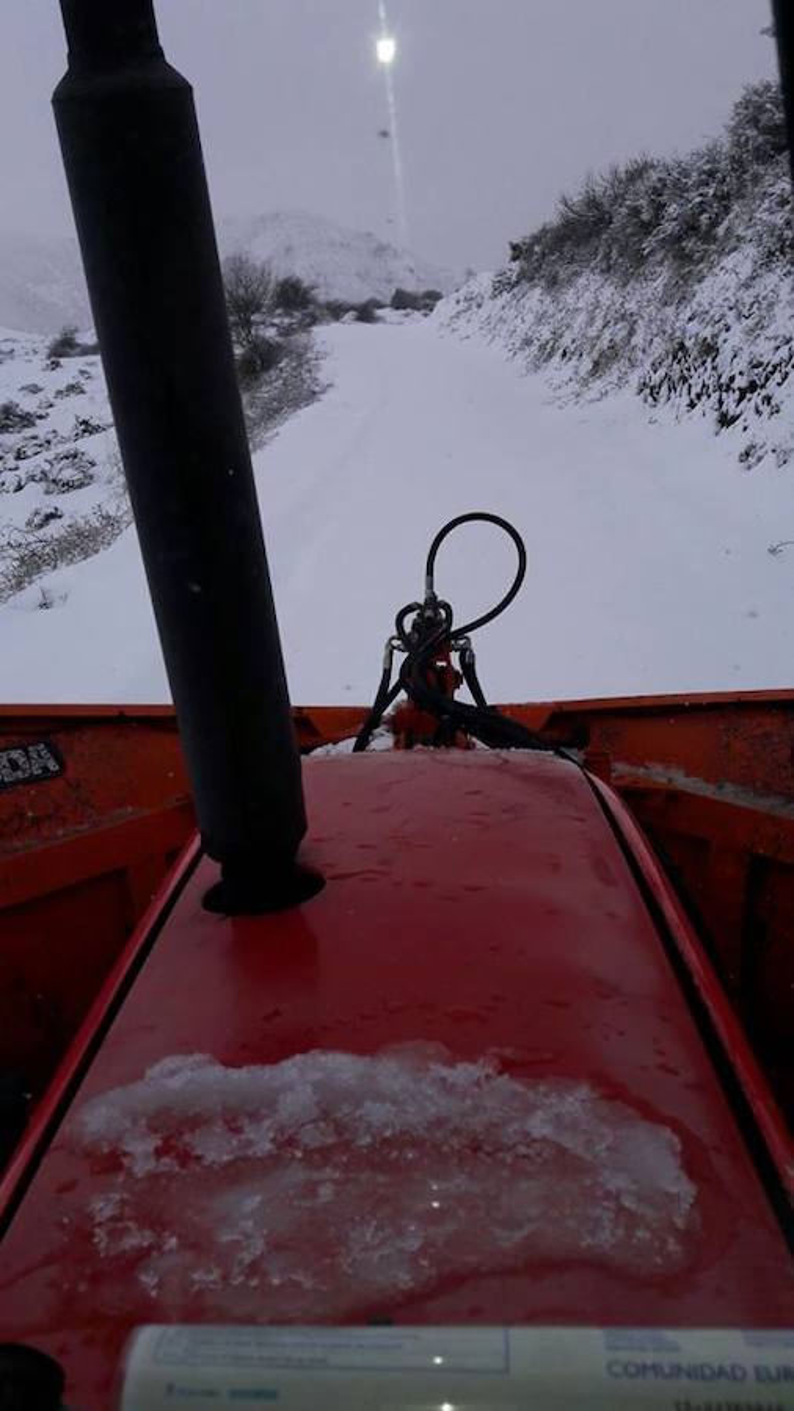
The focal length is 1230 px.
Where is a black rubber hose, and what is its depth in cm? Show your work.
Location: (517, 580)
Opposite edges: (474, 510), (484, 626)
Size in the image = sqrt((484 - 474)^2 + (626 - 510)^2) = 116 px
Actual size: about 28.0 cm
Depth = focal length * actual size / size in the image = 1230 * 28.0 / 116 = 296.9 cm
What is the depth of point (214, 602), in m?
2.173
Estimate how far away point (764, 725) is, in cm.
295.7
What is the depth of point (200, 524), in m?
2.158
